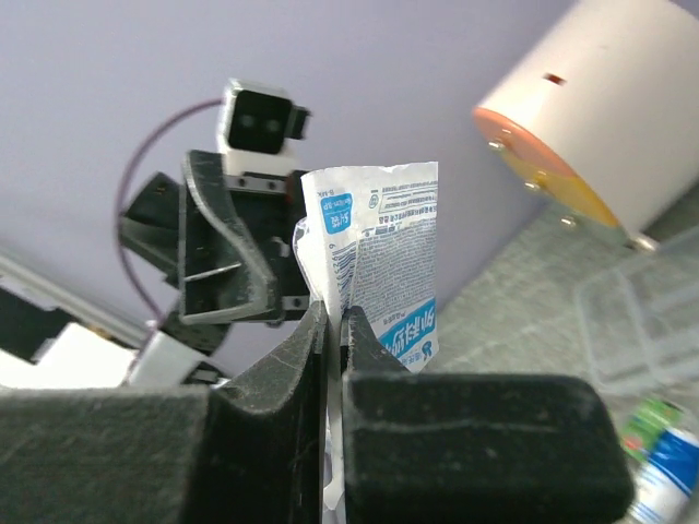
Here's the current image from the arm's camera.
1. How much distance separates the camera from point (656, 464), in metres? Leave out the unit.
0.353
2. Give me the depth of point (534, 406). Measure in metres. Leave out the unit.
0.033
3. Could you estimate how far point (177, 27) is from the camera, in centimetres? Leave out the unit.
60.3
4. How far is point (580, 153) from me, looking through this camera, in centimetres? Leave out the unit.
41.8
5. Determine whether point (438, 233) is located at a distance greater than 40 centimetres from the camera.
Yes.
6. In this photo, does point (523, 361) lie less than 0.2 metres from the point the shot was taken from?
No.
